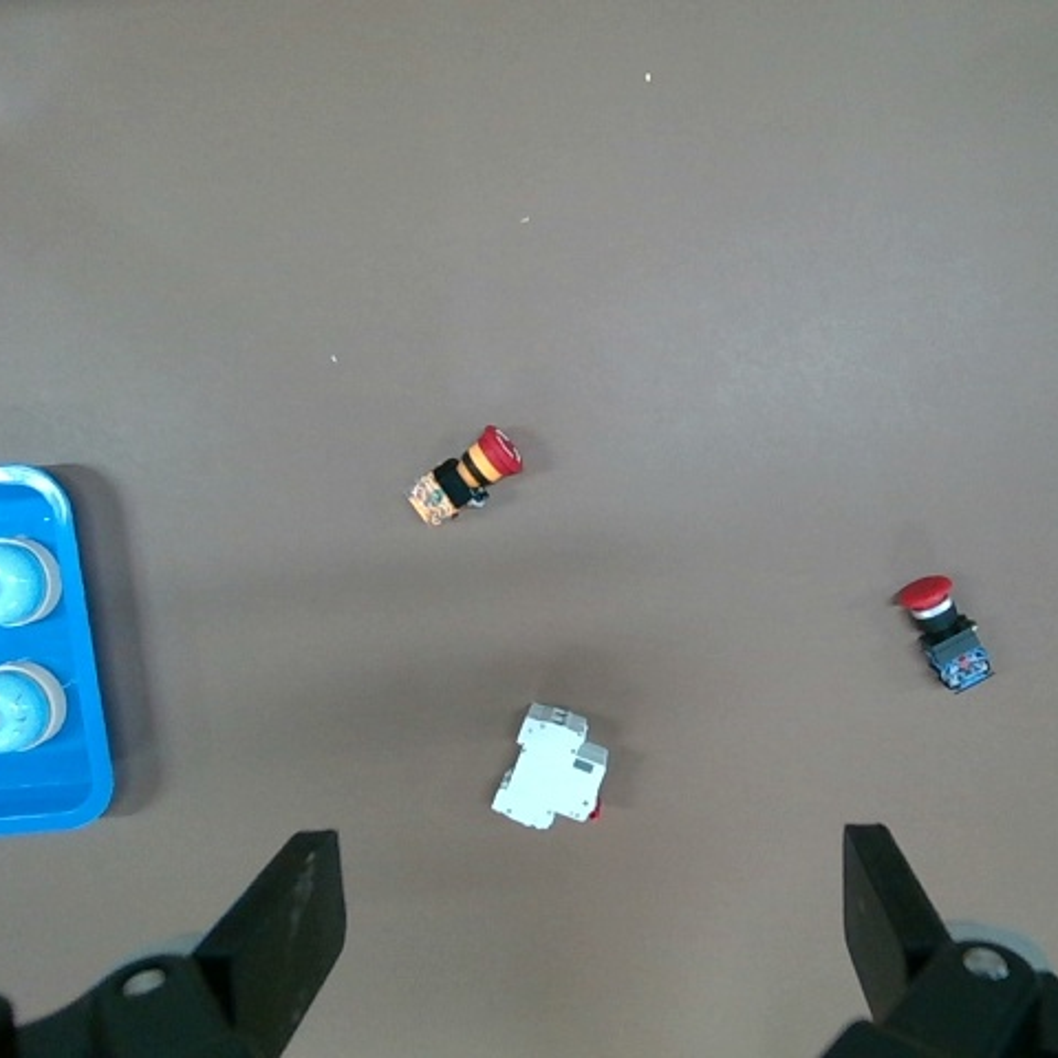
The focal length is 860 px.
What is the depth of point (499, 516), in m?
0.613
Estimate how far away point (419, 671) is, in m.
0.626
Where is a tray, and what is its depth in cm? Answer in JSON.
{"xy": [16, 787], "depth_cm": 63.3}
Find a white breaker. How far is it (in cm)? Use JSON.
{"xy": [552, 772], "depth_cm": 59.6}
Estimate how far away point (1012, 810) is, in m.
0.633
